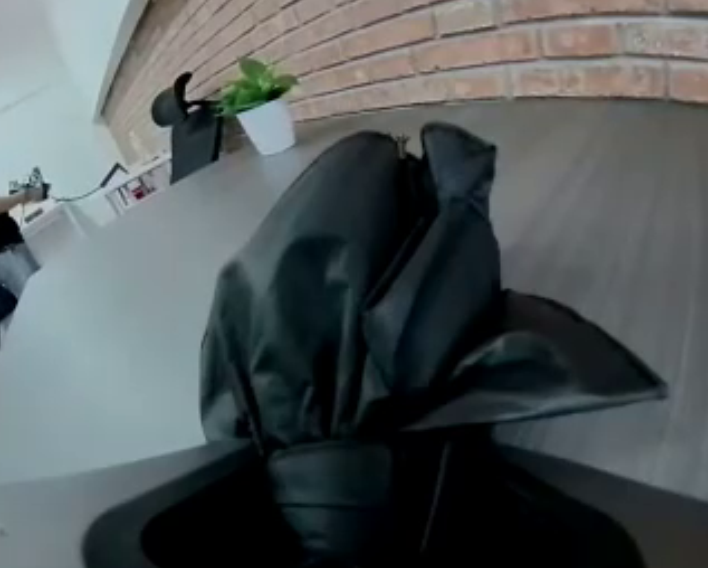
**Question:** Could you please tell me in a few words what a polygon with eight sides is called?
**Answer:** An octagon

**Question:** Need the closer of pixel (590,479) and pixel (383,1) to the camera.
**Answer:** pixel (590,479)

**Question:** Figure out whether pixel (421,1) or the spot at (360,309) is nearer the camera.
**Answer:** the spot at (360,309)

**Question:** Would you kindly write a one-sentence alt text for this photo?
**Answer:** A dark, shiny, folded item sits in front of the camera above a grey table, with a potted plant and a wall behind it.

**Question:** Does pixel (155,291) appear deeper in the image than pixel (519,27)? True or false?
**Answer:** false

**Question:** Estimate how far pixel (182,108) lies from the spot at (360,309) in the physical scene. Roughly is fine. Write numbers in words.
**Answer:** one hundred twenty-five centimetres

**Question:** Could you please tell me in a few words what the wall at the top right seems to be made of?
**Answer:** Bricks and mortar

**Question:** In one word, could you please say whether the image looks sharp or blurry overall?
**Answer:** Blurry

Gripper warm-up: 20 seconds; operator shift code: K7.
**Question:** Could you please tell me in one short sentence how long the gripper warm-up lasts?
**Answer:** The gripper warm-up lasts 20 seconds.

